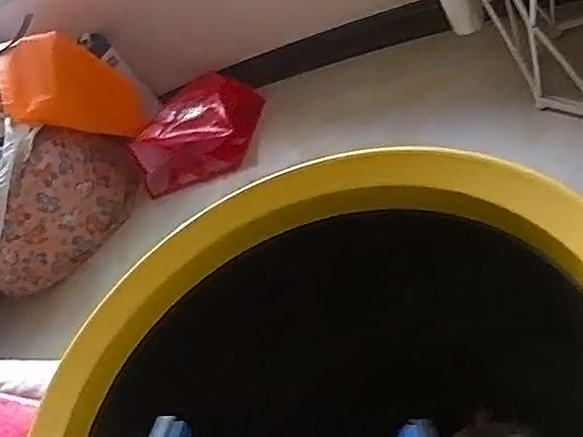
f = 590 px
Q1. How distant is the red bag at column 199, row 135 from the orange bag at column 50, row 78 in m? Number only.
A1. 0.42

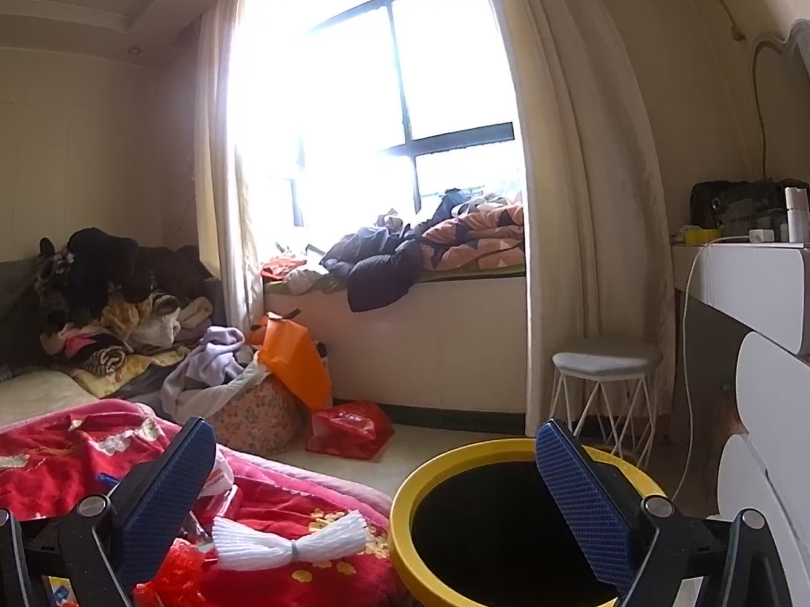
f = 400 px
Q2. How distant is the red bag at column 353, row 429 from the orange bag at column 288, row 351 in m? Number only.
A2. 0.42

